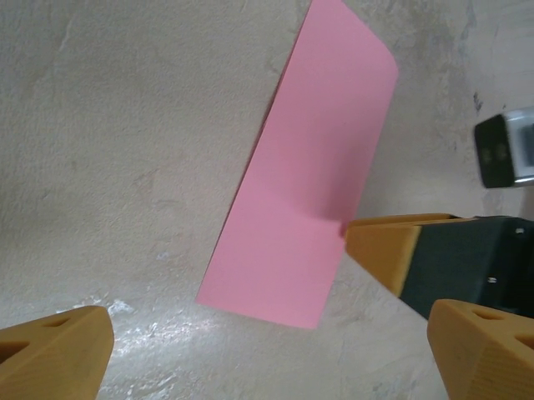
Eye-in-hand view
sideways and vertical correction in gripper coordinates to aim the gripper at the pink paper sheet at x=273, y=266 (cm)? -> 0.4 centimeters right, then 5.1 centimeters down
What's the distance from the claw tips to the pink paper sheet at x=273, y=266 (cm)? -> 10.3 centimeters
